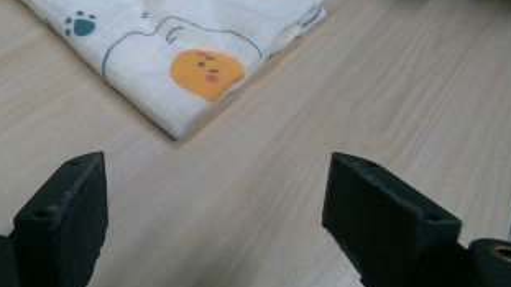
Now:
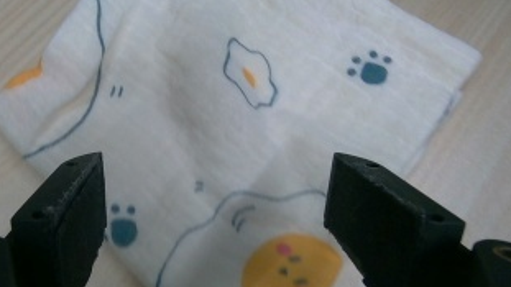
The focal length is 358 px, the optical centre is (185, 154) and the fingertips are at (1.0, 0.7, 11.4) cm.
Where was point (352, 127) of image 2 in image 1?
[255, 5]
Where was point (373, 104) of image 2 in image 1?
out of view
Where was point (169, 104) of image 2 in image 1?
out of view
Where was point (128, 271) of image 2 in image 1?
[82, 59]
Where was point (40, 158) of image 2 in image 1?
out of view
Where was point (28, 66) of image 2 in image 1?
out of view
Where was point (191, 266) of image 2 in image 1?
[133, 53]
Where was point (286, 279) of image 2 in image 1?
[203, 68]
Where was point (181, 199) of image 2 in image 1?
[130, 16]
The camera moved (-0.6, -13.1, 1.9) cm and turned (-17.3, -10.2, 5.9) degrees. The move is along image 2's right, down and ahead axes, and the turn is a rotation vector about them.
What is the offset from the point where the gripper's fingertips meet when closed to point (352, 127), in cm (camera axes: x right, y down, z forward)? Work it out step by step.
Same point in image 1: (255, 5)
Lens distortion: small
Corrected for the turn = (255, 5) rotated by (17.3, 10.2, -5.9) degrees = (321, -172)
Disparity in y = -172 - 127 = -299 px
Pixels from centre = -172 - 154 = -326 px
Depth = (focal length * move down - pixels from centre * move ahead) / disparity = (358 * (-13.1) - (-326) * 1.9) / (-299) = (-4689.8 - (-619.4)) / (-299) = -4070.4 / (-299) = 13.6 cm
Right of the camera = (x - centre x) * depth / focal length = (352 - 185) * 13.6 / 358 = 6.3 cm
Down from the camera = (y - centre y) * depth / focal length = (127 - 154) * 13.6 / 358 = -1.0 cm
Offset = (right, down, depth) - fingertips = (6.3, -1.0, 13.6) - (1.0, 0.7, 11.4) = (5.3, -1.7, 2.2) cm
Between the fingers? no
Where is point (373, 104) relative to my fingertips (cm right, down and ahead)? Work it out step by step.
Same point in image 1: out of view, so can't triangulate
Estimated depth: about 13.6 cm
Right of the camera = (x - centre x) * depth / focal length = (373 - 185) * 13.6 / 358 = 7.1 cm
Down from the camera = (y - centre y) * depth / focal length = (104 - 154) * 13.6 / 358 = -1.9 cm
Offset = (right, down, depth) - fingertips = (7.1, -1.9, 13.6) - (1.0, 0.7, 11.4) = (6.1, -2.6, 2.2) cm
Between the fingers? no
